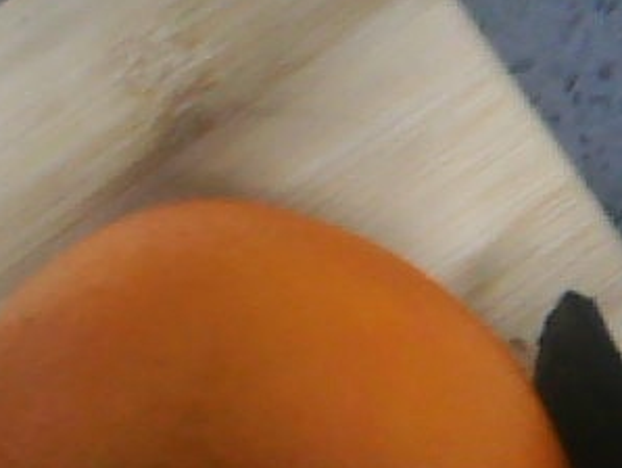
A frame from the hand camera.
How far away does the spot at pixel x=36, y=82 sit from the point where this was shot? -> Maybe 0.155m.
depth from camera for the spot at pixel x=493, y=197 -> 0.155m from the camera.
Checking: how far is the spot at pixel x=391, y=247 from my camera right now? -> Roughly 0.155m from the viewpoint.
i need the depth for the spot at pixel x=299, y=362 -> The depth is 0.092m.
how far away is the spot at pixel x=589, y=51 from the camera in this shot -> About 0.171m.
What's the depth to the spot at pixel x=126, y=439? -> Roughly 0.088m from the viewpoint.
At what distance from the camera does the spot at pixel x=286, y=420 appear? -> Somewhere near 0.089m.
